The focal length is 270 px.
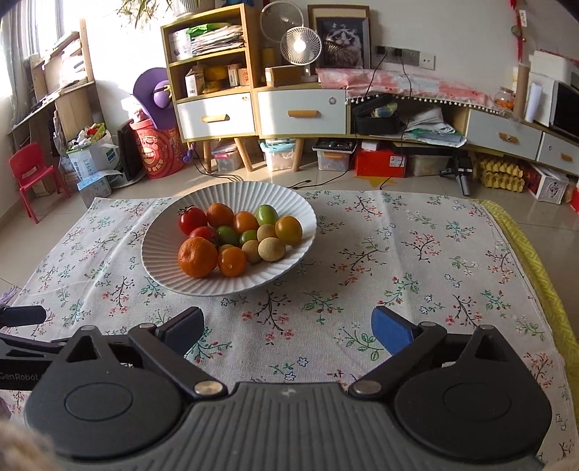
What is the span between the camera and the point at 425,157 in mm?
1036

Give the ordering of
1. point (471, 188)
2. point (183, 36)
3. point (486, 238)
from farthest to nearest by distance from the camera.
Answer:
point (471, 188) > point (183, 36) > point (486, 238)

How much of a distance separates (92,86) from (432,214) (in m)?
1.98

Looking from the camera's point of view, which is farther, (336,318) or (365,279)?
(365,279)

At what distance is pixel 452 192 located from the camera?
0.99m

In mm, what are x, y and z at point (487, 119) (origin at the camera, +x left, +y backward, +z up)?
(-846, -809, 536)

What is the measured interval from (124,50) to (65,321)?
160.9 cm

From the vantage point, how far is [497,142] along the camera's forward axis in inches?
33.66

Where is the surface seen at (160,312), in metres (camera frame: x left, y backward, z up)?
(0.137, -0.264, -0.071)

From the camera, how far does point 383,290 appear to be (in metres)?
0.26

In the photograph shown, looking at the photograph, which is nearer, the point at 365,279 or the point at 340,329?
the point at 340,329

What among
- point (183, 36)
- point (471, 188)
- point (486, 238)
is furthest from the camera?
point (471, 188)

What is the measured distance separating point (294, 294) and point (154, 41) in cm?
154.6

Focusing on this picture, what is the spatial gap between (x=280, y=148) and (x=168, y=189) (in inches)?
22.20

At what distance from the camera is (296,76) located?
956mm

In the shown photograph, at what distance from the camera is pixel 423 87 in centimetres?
84.0

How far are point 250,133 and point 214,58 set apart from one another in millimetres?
422

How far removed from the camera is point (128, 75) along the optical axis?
1148 millimetres

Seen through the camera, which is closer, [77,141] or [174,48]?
[174,48]

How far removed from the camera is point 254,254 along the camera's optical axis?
0.28 metres

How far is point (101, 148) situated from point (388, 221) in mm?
1592

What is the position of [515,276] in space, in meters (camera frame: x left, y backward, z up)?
(-0.280, -0.240, -0.037)

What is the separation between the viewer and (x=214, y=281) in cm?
25.7
